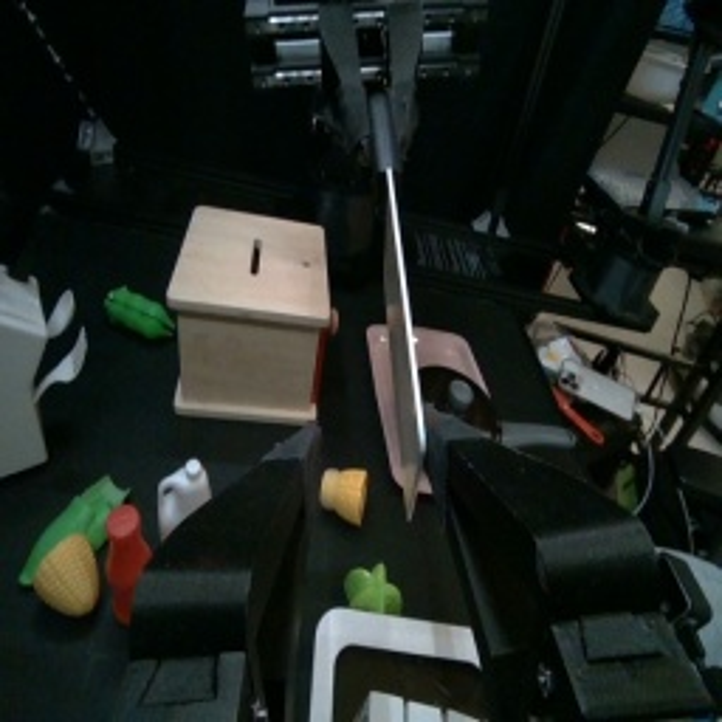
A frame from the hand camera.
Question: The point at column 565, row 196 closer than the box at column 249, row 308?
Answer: no

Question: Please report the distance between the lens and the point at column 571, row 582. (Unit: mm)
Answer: 71 millimeters

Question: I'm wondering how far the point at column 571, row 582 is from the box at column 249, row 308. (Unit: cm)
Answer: 34.5 centimeters

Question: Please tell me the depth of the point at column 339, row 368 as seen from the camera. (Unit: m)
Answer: 0.518 meters

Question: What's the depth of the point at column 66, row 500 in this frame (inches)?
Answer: 13.8 inches

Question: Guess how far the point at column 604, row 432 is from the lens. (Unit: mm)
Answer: 785 millimeters

